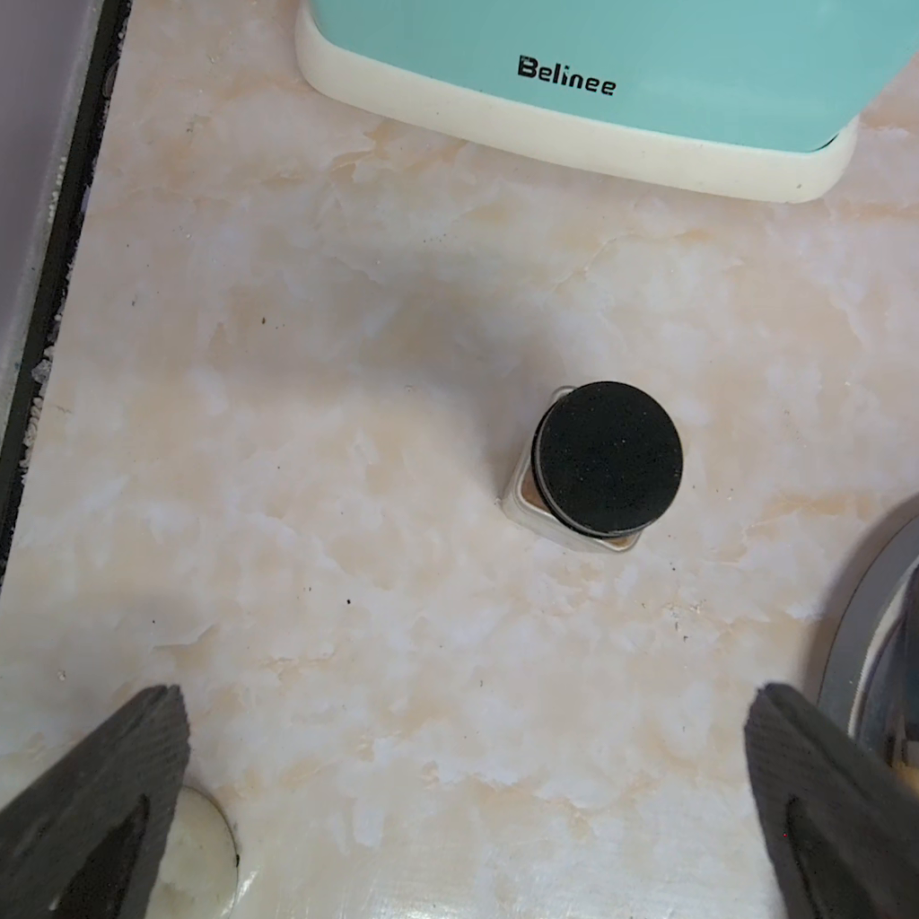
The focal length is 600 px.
<question>Estimate the left/right move needed to align the gripper with the mint-green toaster at x=663, y=26.</question>
<answer>right by 7.6 centimeters</answer>
<question>How far does the hand need to go straight ahead to be even with the mint-green toaster at x=663, y=26?</question>
<answer>19.1 centimeters</answer>
<question>Robot, how far are your fingertips from the round black cap at x=609, y=456?</question>
<answer>9.4 centimeters</answer>
<question>In the tool frame, what's the up-or-down component of the offset to the mint-green toaster at x=663, y=26 from the tool axis?</question>
<answer>up by 9.7 centimeters</answer>
